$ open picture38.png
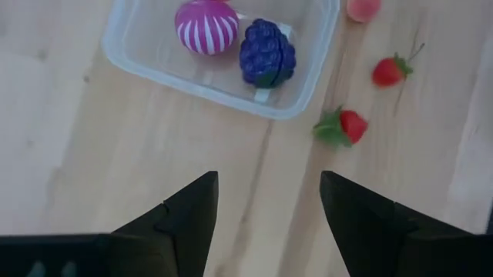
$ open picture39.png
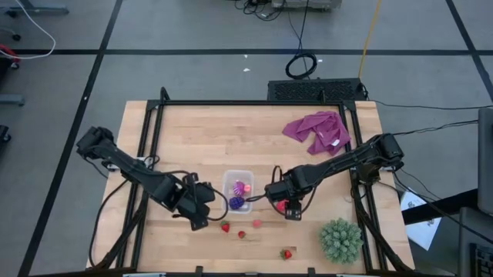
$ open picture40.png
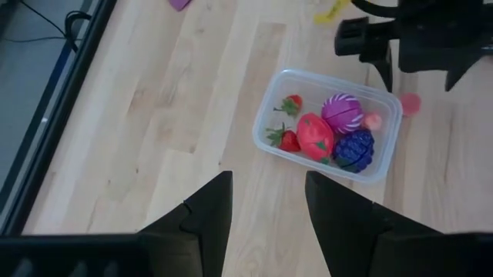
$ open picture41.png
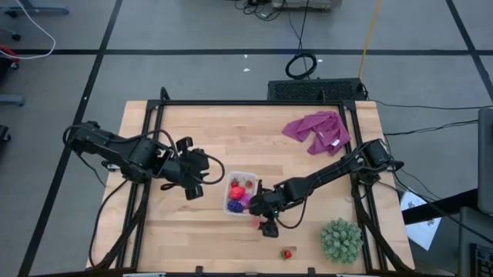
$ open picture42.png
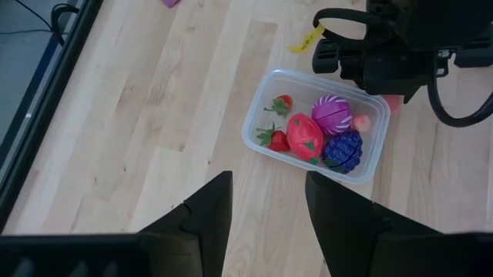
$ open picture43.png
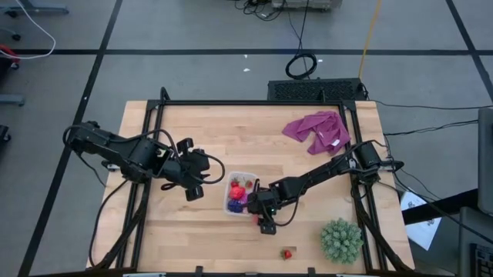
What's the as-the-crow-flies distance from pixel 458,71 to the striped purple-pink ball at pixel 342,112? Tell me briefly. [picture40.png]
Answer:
Around 12.5 centimetres.
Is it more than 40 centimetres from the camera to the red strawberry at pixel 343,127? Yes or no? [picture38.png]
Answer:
No.
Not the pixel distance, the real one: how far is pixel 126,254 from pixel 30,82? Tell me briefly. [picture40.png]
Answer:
About 211.3 centimetres.
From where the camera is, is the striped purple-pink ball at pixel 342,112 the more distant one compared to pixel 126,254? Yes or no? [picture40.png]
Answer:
Yes.
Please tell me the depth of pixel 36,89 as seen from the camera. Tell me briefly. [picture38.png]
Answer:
Roughly 24.8 centimetres from the viewpoint.
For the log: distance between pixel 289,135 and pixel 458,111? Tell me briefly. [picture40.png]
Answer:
Straight line: 24.0 centimetres.
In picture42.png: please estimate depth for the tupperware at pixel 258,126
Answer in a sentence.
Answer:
It's roughly 38.4 centimetres from the lens.
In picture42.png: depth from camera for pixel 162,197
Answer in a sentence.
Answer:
Pixel 162,197 sits about 37.6 centimetres away.
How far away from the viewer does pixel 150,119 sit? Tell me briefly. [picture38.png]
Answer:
Maybe 24.7 centimetres.
